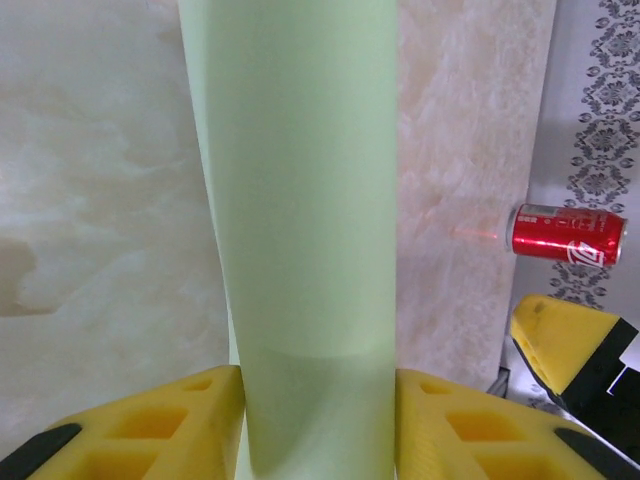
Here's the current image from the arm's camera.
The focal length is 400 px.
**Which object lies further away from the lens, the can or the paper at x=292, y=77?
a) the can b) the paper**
a

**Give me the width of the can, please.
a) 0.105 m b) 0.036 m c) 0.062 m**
c

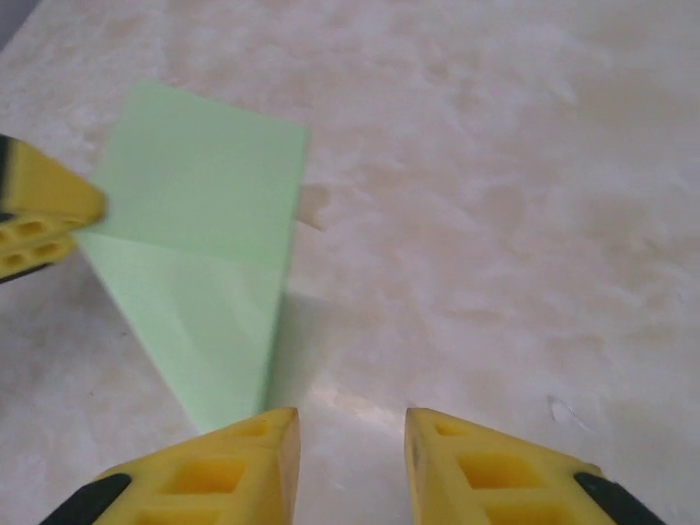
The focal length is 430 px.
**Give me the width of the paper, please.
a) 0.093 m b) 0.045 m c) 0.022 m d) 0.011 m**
a

